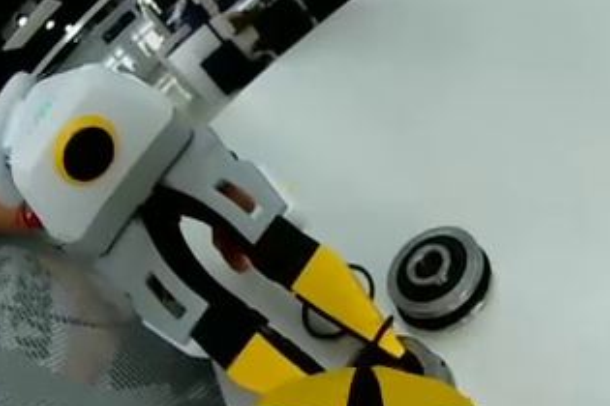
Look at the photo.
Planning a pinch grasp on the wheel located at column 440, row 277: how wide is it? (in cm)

About 4.2 cm.

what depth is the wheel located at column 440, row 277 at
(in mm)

About 153 mm.

